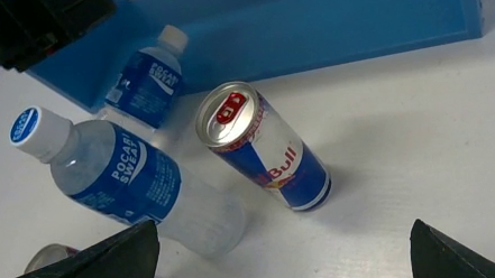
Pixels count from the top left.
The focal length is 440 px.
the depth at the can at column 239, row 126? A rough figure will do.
Approx. 29cm.
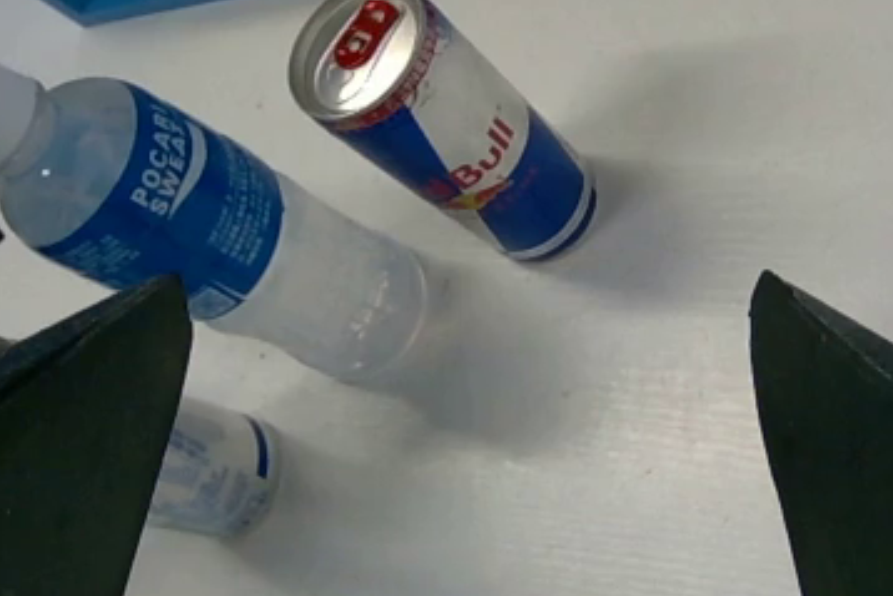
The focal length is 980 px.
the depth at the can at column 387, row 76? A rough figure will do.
Approx. 30cm.
